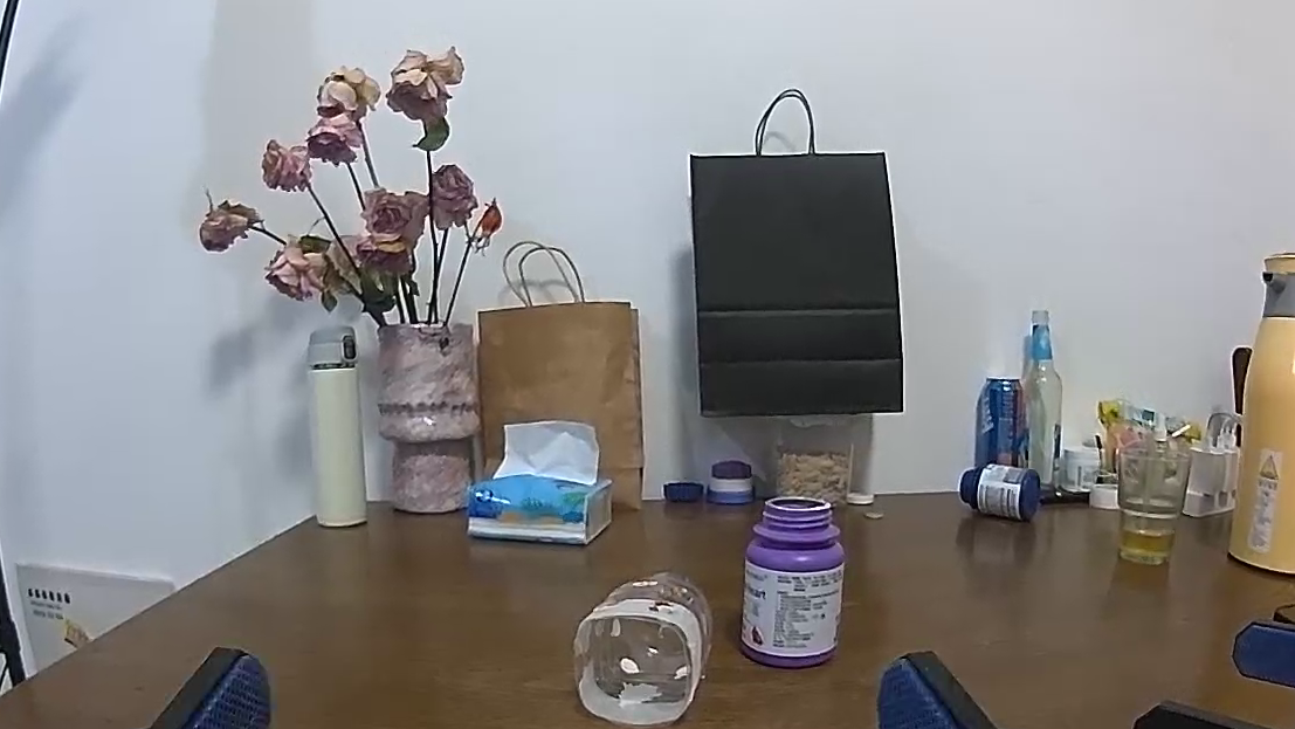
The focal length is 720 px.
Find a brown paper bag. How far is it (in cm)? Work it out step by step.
Location: (548, 357)
Edge pixels: (478, 378), (640, 372)
Apparent span = √((640 - 478)² + (378 - 372)²) = 162 px
Physical span ≈ 21.0 cm
Distance from the camera = focal length × physical span / apparent span = 720 × 21.0 / 162 = 93.3 cm
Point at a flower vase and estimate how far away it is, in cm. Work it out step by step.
Location: (431, 379)
Edge pixels: (379, 418), (477, 418)
Apparent span = 477 - 379 = 98 px
Physical span ≈ 12.4 cm
Distance from the camera = focal length × physical span / apparent span = 720 × 12.4 / 98 = 91.1 cm
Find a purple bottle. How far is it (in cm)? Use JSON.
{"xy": [794, 558], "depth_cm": 41.0}
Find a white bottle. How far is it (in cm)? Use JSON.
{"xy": [1041, 379], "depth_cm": 88.5}
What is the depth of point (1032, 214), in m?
0.89
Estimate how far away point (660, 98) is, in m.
0.91
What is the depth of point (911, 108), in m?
0.88
